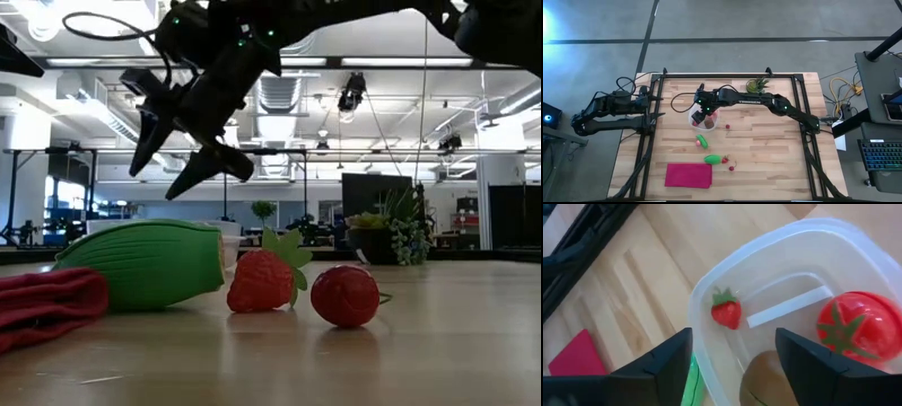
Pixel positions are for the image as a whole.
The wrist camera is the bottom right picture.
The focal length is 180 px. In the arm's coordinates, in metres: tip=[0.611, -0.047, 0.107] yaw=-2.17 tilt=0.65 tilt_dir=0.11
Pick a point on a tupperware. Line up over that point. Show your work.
Tupperware: pixel (703, 299)
Going straight down, the gripper lands at: (771, 332)
Gap right in the image ≈ -0.061 m
Gap up in the image ≈ 0.034 m
Image right, in the arm's axes = (cos(yaw), sin(yaw)) = (cos(-2.17), sin(-2.17)) = (-0.564, -0.826)
Image up, in the arm's axes = (-sin(yaw), cos(yaw)) = (0.826, -0.564)
Move = gap right * image right + gap up * image up = -0.061 * (-0.564, -0.826) + 0.034 * (0.826, -0.564) = (0.062, 0.031) m
New position = tip + move = (0.611, -0.047) + (0.062, 0.031) = (0.673, -0.016) m
Length of the move = sqrt(0.062^2 + 0.031^2) = 0.069 m
Lined up before the move (within 0.02 m)? 0.069 >= 0.02, so no
